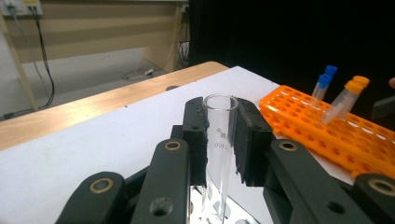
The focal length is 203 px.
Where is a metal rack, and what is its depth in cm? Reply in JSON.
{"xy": [219, 212], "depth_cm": 10.4}
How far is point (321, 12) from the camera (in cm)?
90.7
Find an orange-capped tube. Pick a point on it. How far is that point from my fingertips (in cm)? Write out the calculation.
Where the fingertips would meet: at (215, 123), depth ≈ 11.2 cm
Orange-capped tube: at (347, 98), depth ≈ 31.8 cm
Forward = object depth − fingertip depth = 31.8 − 11.2 = 20.6 cm
Right of the fingertips ≈ 22.9 cm
Down from the fingertips ≈ -2.7 cm
Straight-line distance = √(forward² + right² + down²) = √(20.6² + 22.9² + (-2.7)²) = 30.9 cm
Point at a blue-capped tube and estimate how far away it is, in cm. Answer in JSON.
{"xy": [323, 86], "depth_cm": 32.7}
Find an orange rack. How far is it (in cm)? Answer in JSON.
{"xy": [326, 126], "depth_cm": 34.8}
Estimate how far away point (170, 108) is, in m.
0.413
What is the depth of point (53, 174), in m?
0.259
